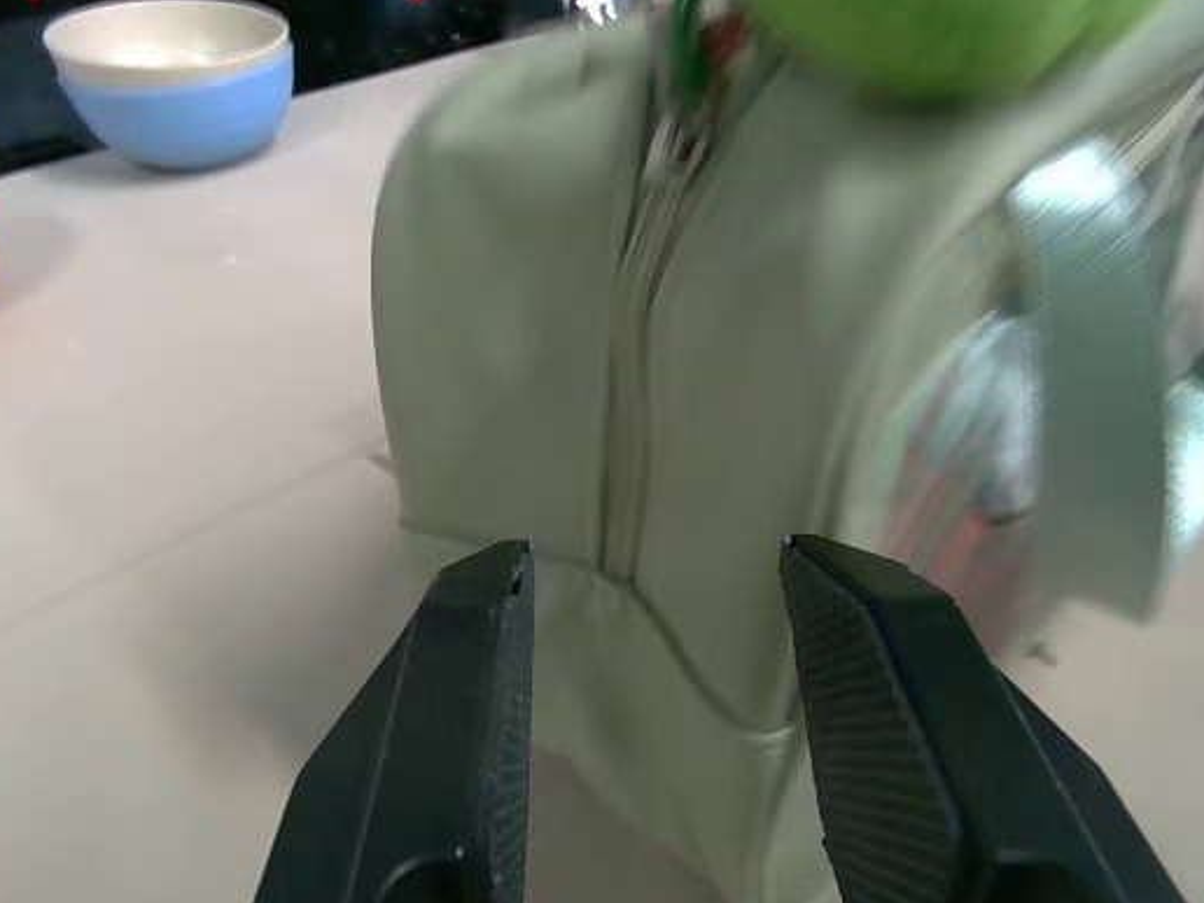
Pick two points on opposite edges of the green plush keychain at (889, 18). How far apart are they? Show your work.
Real size ≈ 4.5 cm
Endpoints: (752, 18), (1142, 18)
Size in the image = 1142 − 752 = 390 px
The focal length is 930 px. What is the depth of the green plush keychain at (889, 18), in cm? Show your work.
Depth = focal length × real size / size in the image = 930 × 4.5 / 390 = 10.7 cm
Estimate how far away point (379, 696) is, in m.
0.072
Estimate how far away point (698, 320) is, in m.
0.137
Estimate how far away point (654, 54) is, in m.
0.128
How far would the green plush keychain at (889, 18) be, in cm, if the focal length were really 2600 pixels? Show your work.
Depth = focal length × real size / size in the image = 2600 × 4.5 / 390 = 30.0 cm
